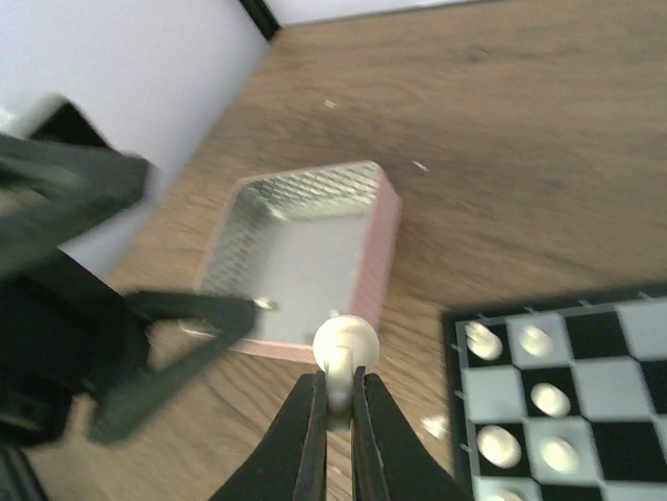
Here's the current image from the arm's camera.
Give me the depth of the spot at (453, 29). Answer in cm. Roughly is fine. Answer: 47 centimetres
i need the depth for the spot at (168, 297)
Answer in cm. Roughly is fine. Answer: 18 centimetres
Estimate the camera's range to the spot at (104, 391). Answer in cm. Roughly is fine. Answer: 16 centimetres
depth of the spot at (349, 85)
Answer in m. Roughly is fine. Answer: 0.52 metres
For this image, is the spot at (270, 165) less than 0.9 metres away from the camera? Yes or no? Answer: yes
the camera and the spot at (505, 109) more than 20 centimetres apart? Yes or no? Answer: yes
